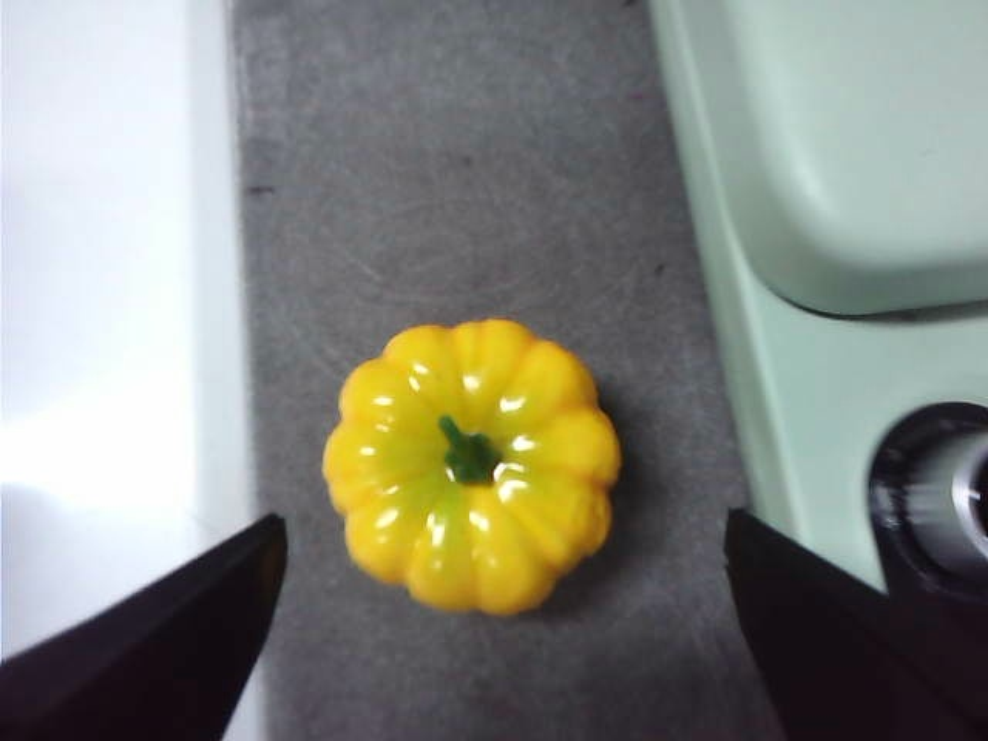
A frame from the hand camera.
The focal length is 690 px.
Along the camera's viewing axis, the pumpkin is 167 millimeters out.
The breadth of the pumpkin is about 75 millimeters.
